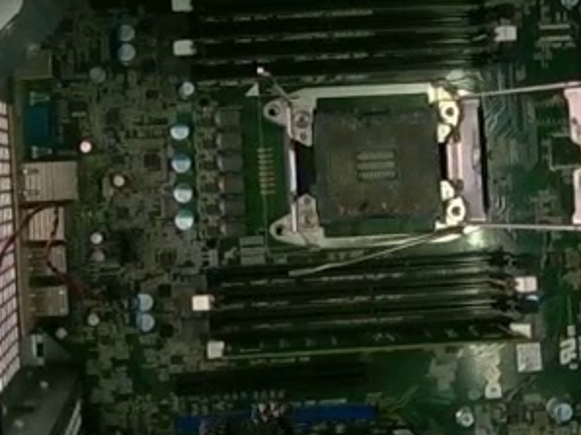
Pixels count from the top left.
<question>Give me the range from the camera to the socket seen at (369, 162).
a. 1100 mm b. 369 mm c. 637 mm</question>
<answer>b</answer>
<question>I'd like the distance from the camera to the spot at (406, 270).
a. 375 mm b. 819 mm c. 78 mm d. 171 mm</question>
<answer>a</answer>
<question>Give me the range from the camera to the spot at (275, 36).
a. 87 mm b. 360 mm c. 177 mm d. 43 mm</question>
<answer>b</answer>
<question>What's the camera depth reading for the spot at (67, 32)?
a. 540 mm b. 841 mm c. 1310 mm d. 347 mm</question>
<answer>d</answer>
